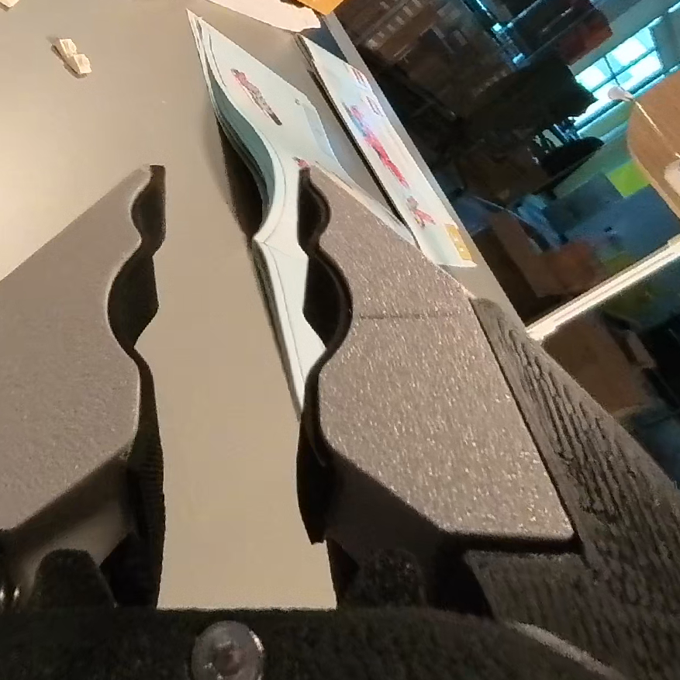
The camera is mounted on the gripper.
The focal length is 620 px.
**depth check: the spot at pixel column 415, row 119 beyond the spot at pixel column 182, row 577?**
yep

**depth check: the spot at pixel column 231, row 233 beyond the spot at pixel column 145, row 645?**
yep

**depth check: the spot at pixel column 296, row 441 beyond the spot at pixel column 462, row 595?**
yep

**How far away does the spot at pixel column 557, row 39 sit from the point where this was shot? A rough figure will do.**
4.76 metres

